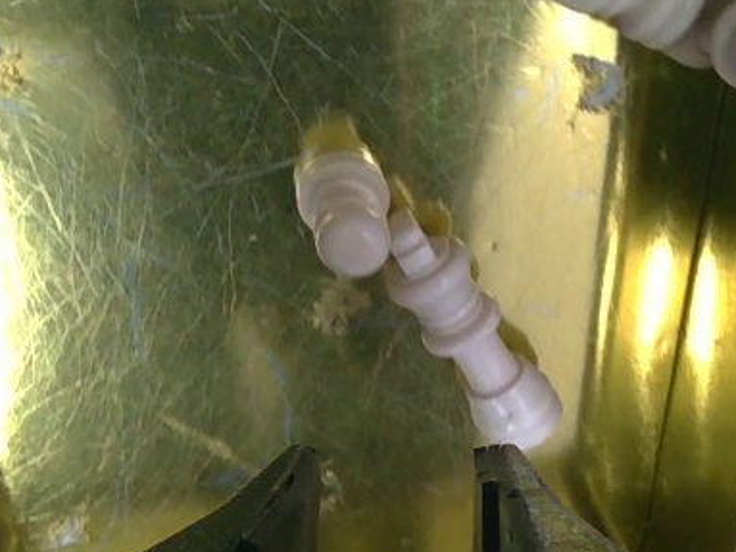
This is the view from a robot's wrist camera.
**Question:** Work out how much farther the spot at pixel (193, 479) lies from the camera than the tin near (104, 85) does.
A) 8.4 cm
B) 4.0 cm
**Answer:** B

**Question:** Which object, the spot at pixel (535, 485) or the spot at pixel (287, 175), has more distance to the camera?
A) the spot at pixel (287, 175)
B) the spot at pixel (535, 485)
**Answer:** A

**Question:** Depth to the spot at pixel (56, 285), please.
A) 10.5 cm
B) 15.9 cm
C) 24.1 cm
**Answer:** B

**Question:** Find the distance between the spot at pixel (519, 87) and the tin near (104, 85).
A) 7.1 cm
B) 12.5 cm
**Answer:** A

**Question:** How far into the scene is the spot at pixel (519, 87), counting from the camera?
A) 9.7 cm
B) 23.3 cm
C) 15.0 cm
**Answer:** C

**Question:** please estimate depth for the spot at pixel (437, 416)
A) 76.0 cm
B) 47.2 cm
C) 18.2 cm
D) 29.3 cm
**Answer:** C

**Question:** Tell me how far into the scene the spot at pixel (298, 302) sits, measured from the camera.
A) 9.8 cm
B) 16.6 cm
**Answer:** B

